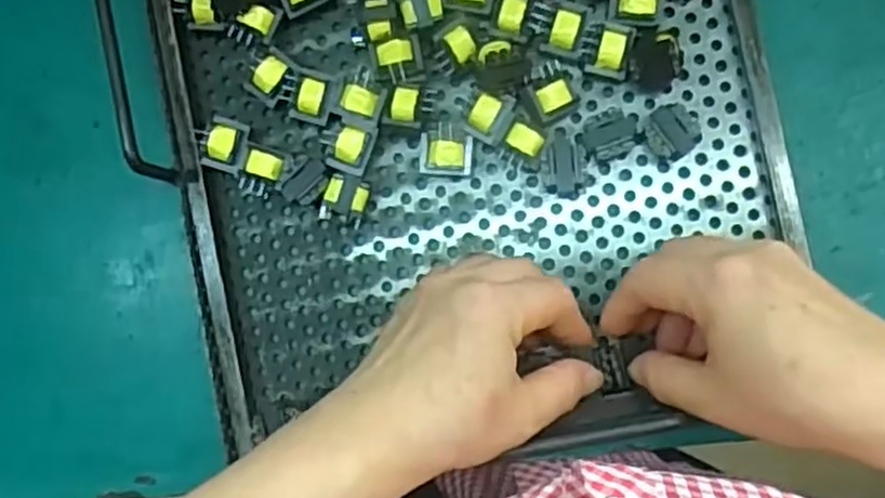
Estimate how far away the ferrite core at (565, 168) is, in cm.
35.9
